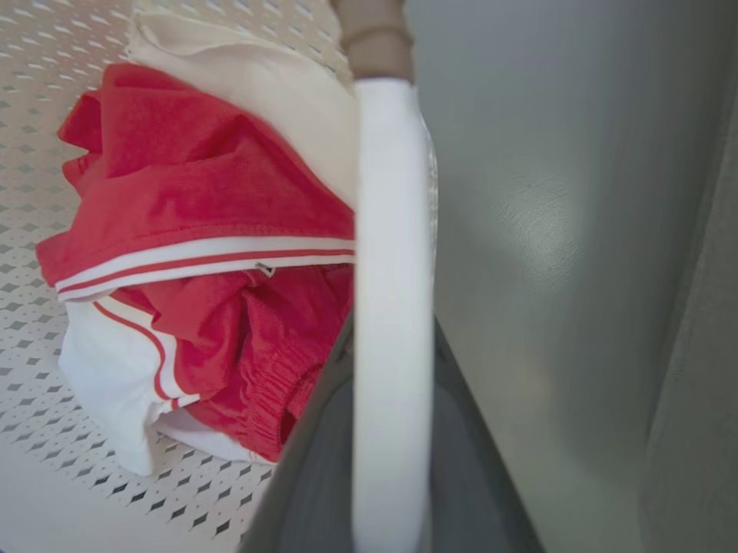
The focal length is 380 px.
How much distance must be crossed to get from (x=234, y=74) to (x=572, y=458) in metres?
0.245

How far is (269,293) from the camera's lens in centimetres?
15.4

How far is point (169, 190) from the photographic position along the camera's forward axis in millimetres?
130

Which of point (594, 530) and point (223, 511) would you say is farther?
point (594, 530)

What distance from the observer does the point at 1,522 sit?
146 millimetres

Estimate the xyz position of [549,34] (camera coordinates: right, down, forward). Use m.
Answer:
(0.082, -0.111, 0.166)

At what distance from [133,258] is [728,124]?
240mm

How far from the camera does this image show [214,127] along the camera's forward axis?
136 millimetres

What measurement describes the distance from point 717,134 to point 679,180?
0.075 feet

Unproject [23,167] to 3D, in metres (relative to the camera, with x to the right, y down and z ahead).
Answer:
(-0.195, -0.062, 0.207)

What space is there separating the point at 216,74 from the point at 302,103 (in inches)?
1.36

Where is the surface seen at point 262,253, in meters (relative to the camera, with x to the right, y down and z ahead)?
(-0.038, -0.009, 0.137)

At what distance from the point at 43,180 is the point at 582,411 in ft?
1.070

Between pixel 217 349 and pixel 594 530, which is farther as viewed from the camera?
pixel 594 530

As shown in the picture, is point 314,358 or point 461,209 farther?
point 461,209

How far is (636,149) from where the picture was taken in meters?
0.161

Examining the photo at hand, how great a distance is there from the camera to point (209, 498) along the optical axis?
169 millimetres

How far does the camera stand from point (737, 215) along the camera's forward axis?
0.146 meters

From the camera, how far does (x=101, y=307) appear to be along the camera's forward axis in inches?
6.36

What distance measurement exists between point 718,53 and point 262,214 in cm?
19.7

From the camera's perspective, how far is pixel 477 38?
18.0 cm
